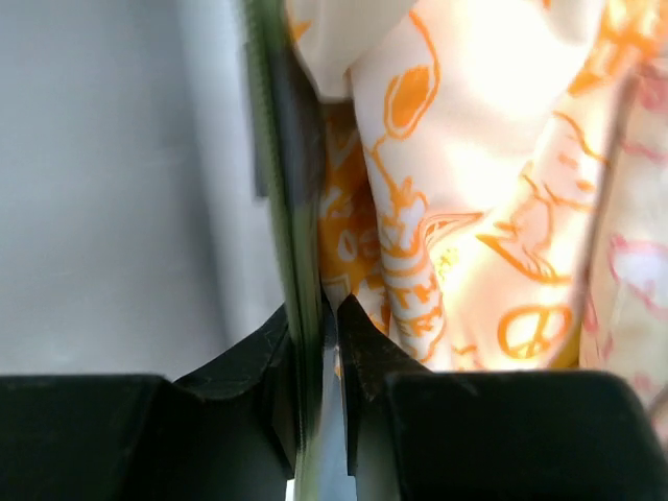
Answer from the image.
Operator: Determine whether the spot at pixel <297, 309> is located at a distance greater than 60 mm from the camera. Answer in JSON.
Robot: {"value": true}
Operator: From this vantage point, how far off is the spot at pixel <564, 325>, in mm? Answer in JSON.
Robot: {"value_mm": 205}
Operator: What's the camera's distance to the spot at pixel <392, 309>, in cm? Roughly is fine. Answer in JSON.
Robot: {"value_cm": 15}
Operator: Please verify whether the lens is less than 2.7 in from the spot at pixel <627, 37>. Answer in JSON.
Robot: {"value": false}
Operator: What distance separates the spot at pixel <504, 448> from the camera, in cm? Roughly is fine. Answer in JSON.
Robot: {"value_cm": 3}
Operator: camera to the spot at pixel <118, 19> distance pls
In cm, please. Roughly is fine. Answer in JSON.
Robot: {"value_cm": 22}
